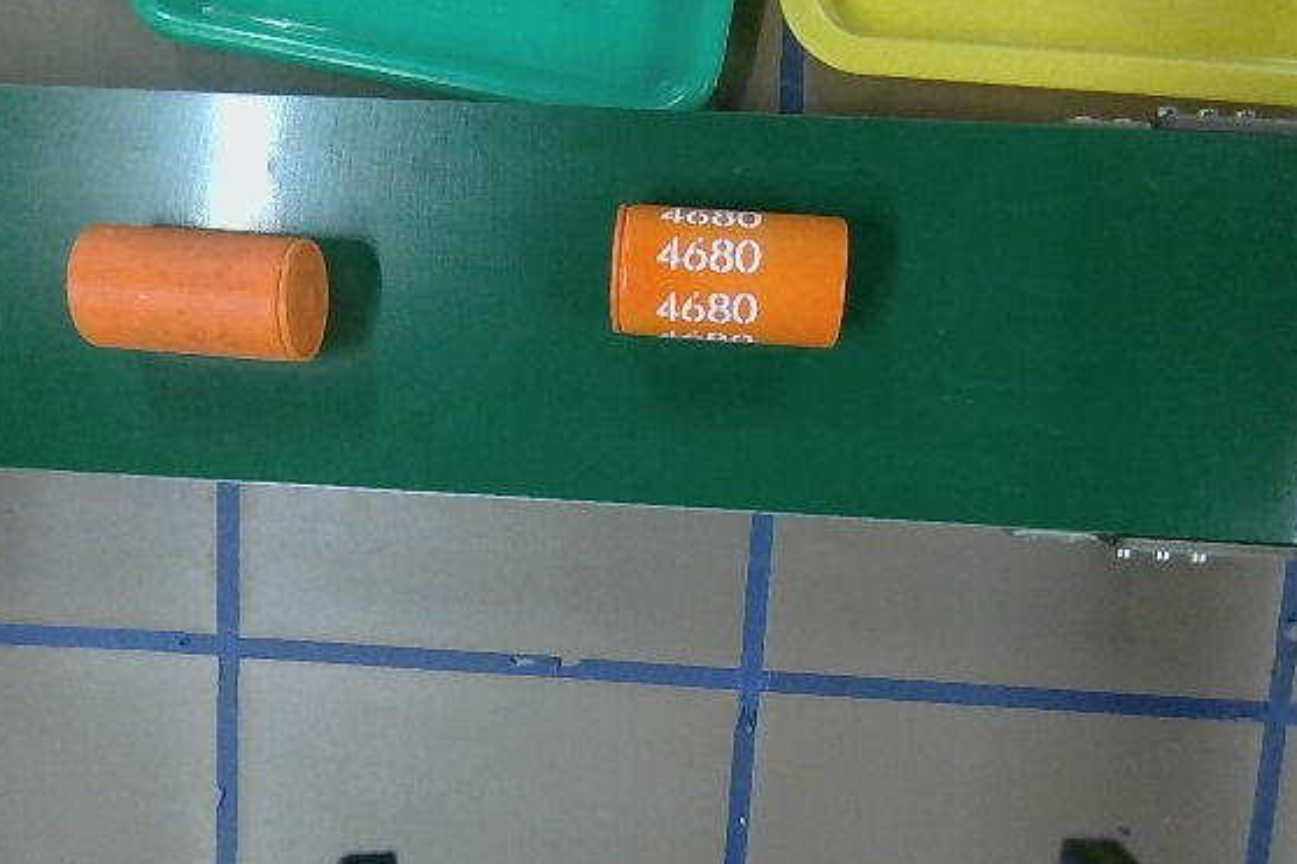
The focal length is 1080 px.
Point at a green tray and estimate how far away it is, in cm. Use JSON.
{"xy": [1095, 310], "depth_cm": 40.1}
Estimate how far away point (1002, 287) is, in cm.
40.2
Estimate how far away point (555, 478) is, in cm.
41.7
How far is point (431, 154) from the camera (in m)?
0.409
